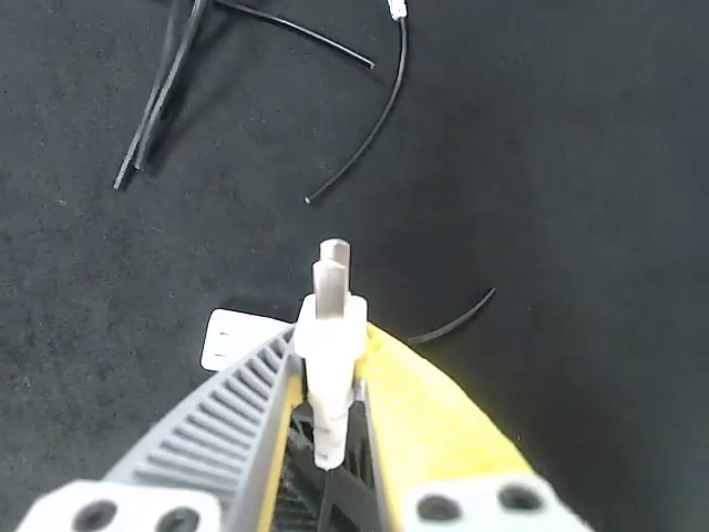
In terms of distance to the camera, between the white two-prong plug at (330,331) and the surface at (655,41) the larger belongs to the surface at (655,41).
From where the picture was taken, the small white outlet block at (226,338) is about 0.273 m away.
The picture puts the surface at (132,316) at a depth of 0.280 m.
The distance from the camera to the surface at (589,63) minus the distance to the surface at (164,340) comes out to 0.057 m.
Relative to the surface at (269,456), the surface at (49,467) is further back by 0.178 m.
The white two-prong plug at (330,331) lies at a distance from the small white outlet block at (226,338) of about 0.169 m.
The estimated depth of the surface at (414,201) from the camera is 0.314 m.
